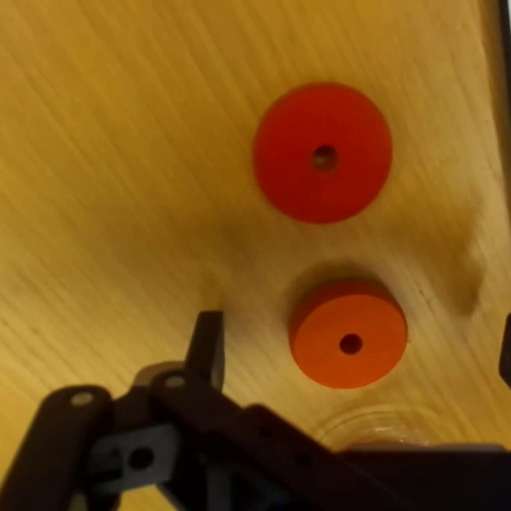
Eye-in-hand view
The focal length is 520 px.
* **the reddish-orange disc at pixel column 323, row 137 aperture needed:** 1.4 in
* **true width of the orange disc at pixel column 348, row 325:** 1.4 in
* **further back: the orange disc at pixel column 348, row 325 or the reddish-orange disc at pixel column 323, row 137:** The orange disc
